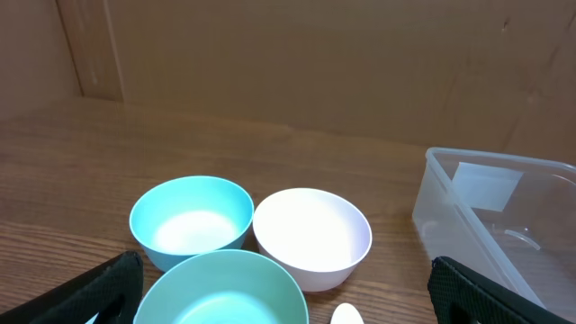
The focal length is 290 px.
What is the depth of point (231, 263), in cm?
25.3
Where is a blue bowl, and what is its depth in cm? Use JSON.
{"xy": [191, 215], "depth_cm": 34.7}
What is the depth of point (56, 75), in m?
0.59
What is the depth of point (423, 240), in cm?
35.1
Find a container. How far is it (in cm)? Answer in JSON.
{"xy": [312, 233], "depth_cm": 34.2}
